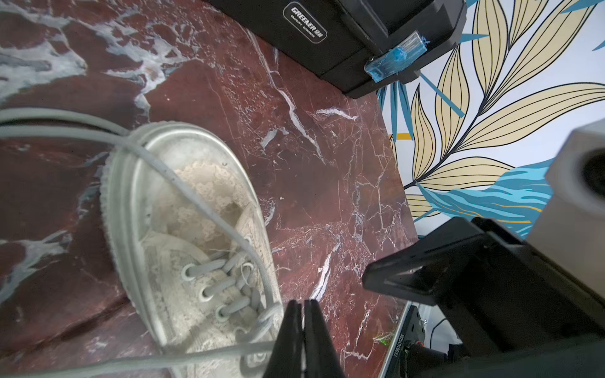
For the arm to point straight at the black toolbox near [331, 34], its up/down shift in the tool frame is 0.127 m up.
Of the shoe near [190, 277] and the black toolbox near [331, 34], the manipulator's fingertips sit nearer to the shoe.
